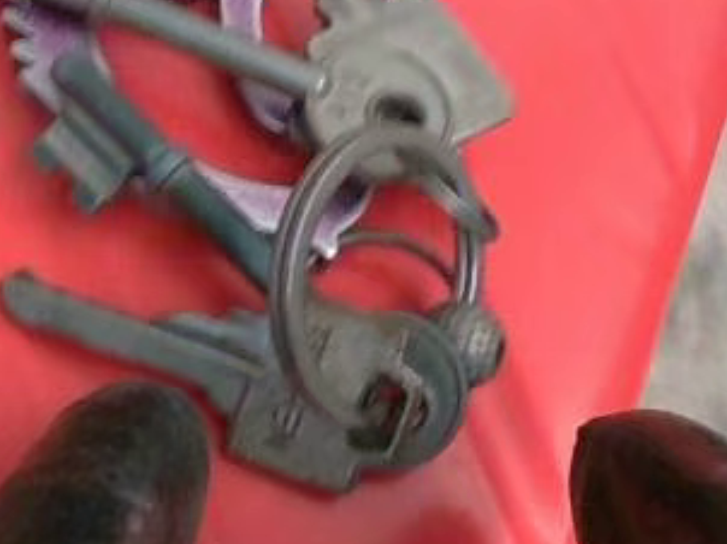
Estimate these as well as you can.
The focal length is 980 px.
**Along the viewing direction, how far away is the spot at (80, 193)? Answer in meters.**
approximately 0.116 meters

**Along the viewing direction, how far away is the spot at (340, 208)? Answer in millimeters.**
approximately 120 millimeters

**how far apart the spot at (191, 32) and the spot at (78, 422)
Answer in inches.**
approximately 2.2 inches

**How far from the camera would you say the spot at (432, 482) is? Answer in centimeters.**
approximately 11.5 centimeters

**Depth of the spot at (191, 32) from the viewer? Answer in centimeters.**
approximately 12.4 centimeters

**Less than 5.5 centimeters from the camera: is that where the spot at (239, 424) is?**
no

